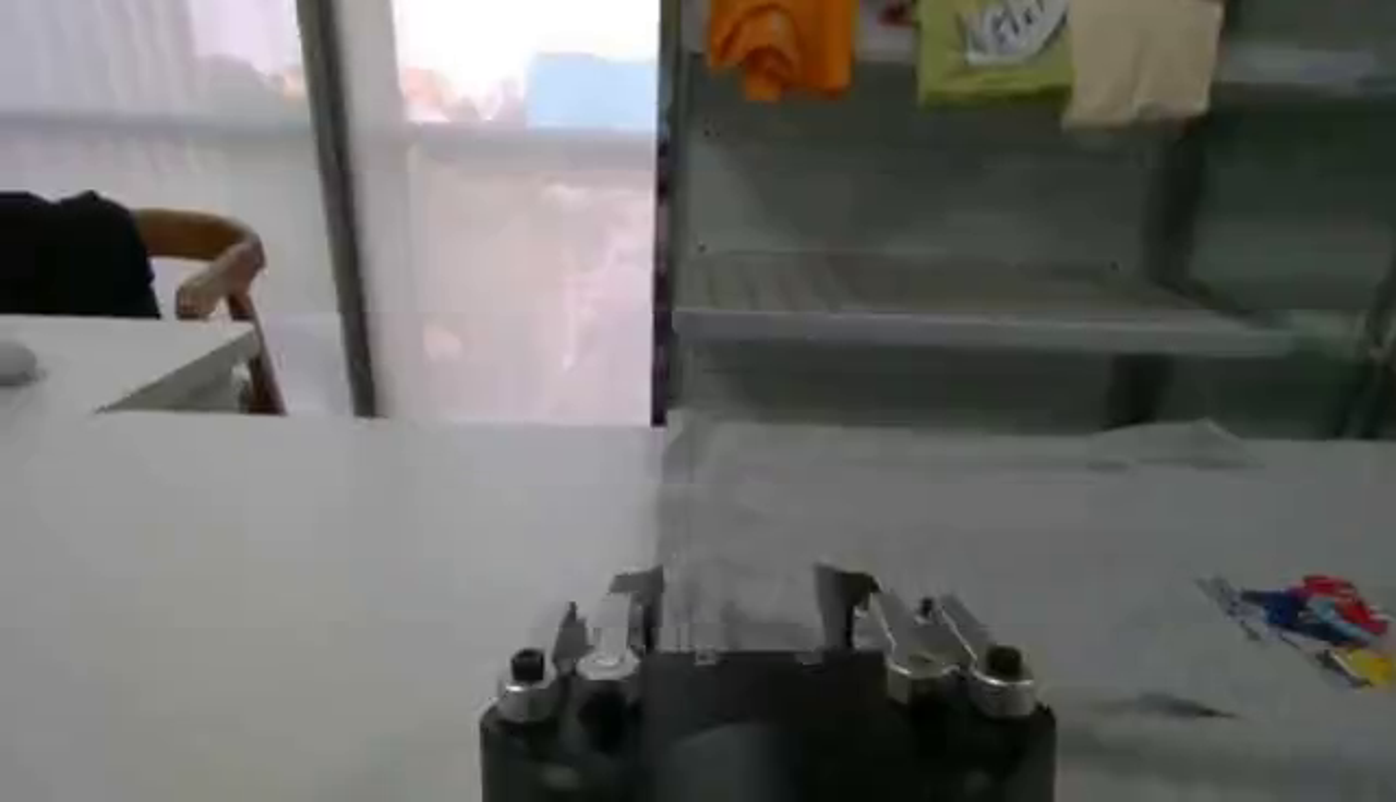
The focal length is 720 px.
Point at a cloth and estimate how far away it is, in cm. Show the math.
Location: (781, 40)
Edges: (707, 50), (851, 50)
Size in pixels = 851 − 707 = 144 px
Actual size ≈ 17.6 cm
Distance from the camera = focal length × actual size ÷ size in pixels = 720 × 17.6 ÷ 144 = 88.0 cm
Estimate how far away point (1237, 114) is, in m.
1.17
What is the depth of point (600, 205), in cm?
151.8
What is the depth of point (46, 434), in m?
0.42
